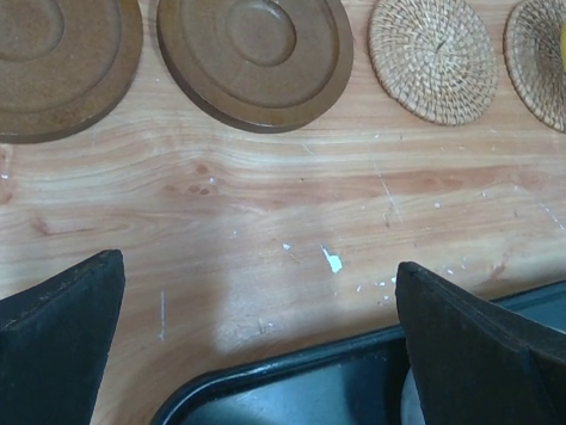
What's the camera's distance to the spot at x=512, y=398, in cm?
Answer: The camera is separated from the spot at x=512, y=398 by 8.1 cm.
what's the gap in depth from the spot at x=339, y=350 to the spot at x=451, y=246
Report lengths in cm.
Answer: Relative to the spot at x=339, y=350, the spot at x=451, y=246 is further back by 6.8 cm.
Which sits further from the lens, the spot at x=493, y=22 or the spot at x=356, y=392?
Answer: From the camera's viewpoint, the farther of the spot at x=356, y=392 and the spot at x=493, y=22 is the spot at x=493, y=22.
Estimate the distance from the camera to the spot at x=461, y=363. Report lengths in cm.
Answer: The spot at x=461, y=363 is at a depth of 10.1 cm.
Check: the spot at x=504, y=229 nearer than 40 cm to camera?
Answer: yes
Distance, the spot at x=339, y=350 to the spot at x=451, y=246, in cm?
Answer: Measured in 3D, the distance from the spot at x=339, y=350 to the spot at x=451, y=246 is 11.0 cm.
